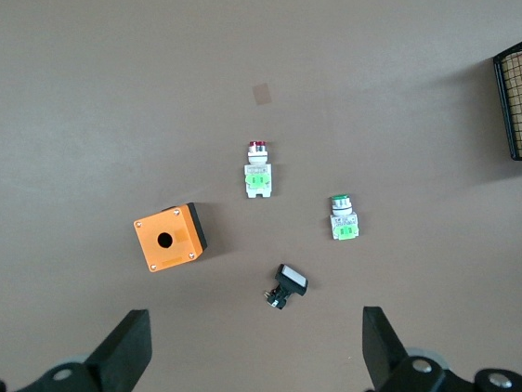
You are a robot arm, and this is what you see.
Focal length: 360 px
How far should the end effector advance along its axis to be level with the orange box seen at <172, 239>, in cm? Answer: 34.2 centimeters
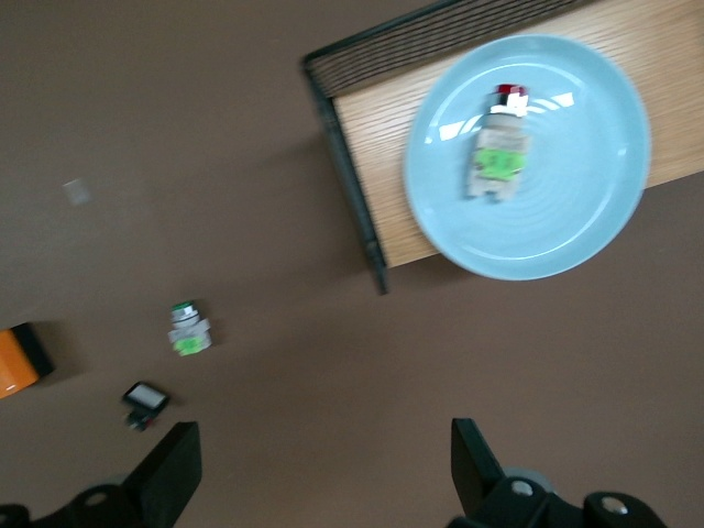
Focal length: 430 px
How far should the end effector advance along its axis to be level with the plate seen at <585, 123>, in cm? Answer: 18.8 centimeters
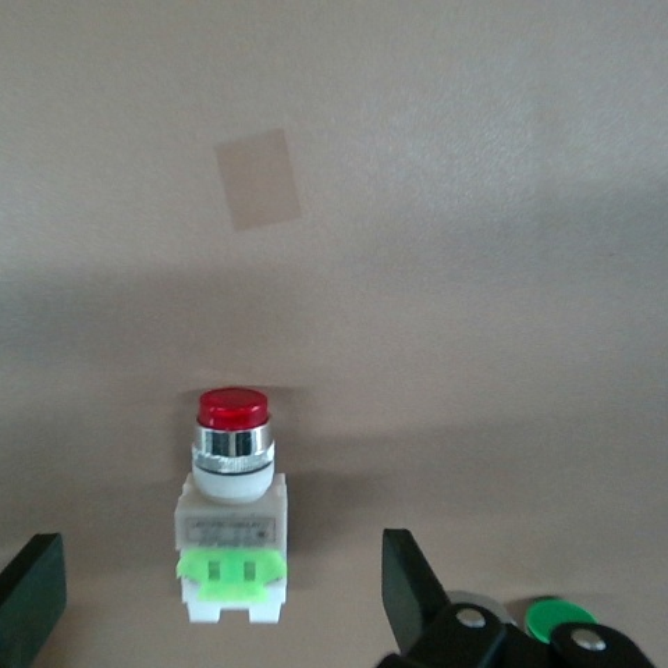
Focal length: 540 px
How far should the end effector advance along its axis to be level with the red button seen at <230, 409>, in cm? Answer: 0.7 centimeters
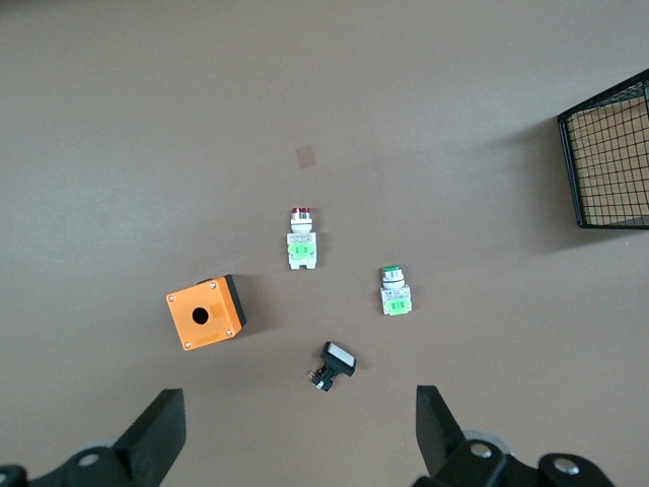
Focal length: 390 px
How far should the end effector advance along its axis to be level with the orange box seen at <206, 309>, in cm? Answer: 33.0 centimeters
